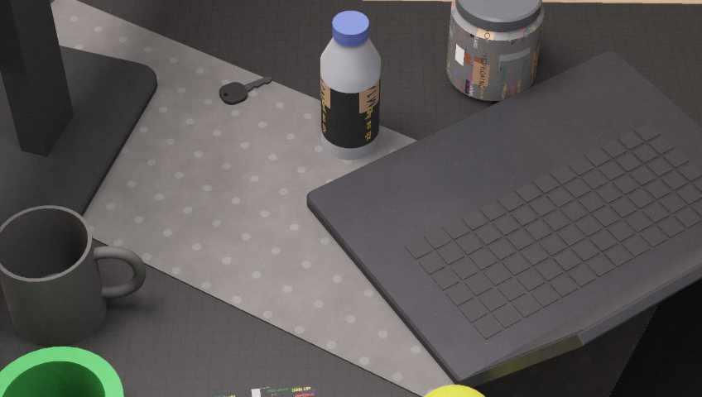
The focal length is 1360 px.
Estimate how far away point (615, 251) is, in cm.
111.3
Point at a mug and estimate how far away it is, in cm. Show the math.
Pixel: (67, 293)
Endpoints: (7, 219), (102, 320)
Size in pixels = √((102 − 7)² + (320 − 219)²) = 139 px
Physical size ≈ 11.0 cm
Depth = focal length × physical size ÷ size in pixels = 1360 × 11.0 ÷ 139 = 107.6 cm
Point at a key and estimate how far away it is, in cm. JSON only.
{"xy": [240, 90], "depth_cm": 125.1}
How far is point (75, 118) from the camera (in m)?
1.218
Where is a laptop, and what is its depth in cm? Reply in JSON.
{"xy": [529, 220], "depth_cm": 113.5}
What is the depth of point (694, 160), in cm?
118.3
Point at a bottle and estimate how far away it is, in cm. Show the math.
Pixel: (350, 89)
Endpoints: (320, 85), (379, 85)
Size in pixels = 379 − 320 = 59 px
Physical size ≈ 5.0 cm
Depth = focal length × physical size ÷ size in pixels = 1360 × 5.0 ÷ 59 = 115.3 cm
